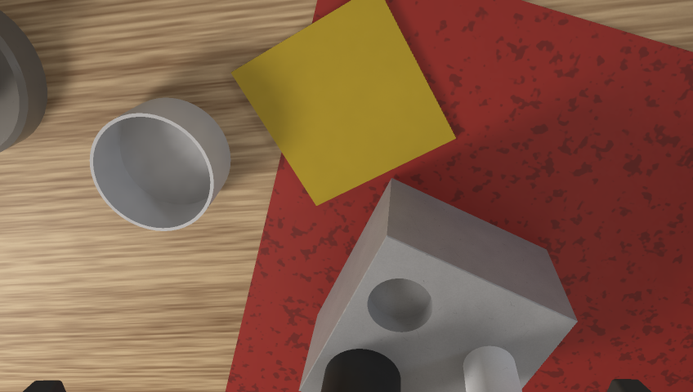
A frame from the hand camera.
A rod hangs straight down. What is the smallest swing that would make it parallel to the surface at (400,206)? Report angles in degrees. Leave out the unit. 0
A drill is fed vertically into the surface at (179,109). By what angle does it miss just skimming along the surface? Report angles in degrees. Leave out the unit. 1
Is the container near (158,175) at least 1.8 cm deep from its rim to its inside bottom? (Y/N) Y.
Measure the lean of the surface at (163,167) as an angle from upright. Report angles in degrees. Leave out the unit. 90
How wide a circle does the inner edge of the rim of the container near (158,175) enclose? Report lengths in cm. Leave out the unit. 6.5
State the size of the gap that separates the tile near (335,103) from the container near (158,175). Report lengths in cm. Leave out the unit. 2.5
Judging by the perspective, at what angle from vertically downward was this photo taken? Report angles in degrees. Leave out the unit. 26
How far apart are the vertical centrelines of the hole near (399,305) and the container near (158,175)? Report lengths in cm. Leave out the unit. 14.4
